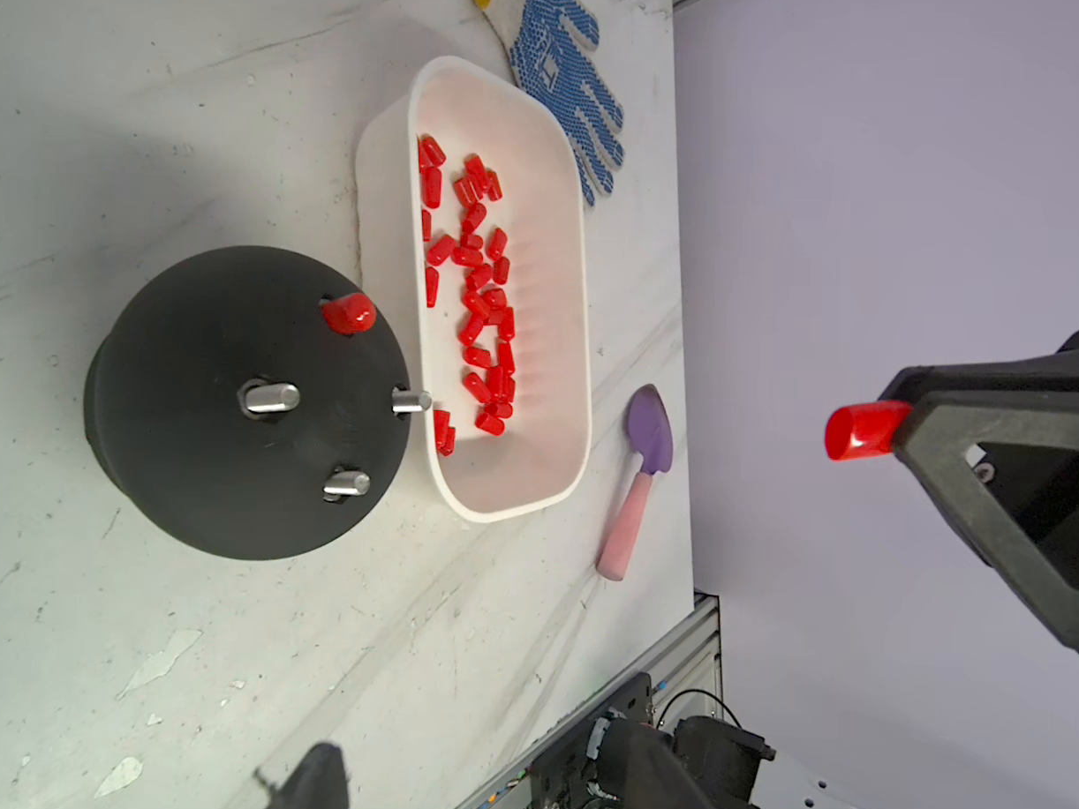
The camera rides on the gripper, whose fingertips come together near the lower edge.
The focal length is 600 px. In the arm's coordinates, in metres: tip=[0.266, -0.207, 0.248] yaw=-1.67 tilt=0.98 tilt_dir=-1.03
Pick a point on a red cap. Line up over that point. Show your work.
Red cap: at (348, 313)
Where the gripper would land: (67, 593)
Offset right in the picture ≈ 0.046 m
Offset up in the picture ≈ 0.097 m
Picture right, in the arm's axes = (cos(yaw), sin(yaw)) = (cos(-1.67), sin(-1.67)) = (-0.099, -0.995)
Picture up, in the arm's axes = (-sin(yaw), cos(yaw)) = (0.995, -0.099)
Move = offset right × picture right + offset up × picture up = 0.046 × (-0.099, -0.995) + 0.097 × (0.995, -0.099) = (0.092, -0.055) m
Target = tip + move = (0.266, -0.207) + (0.092, -0.055) = (0.358, -0.262) m
Length of the move = √(0.092² + (-0.055)²) = 0.107 m
Lined up before the move (within 0.02 m)? 0.107 ≥ 0.02, so no
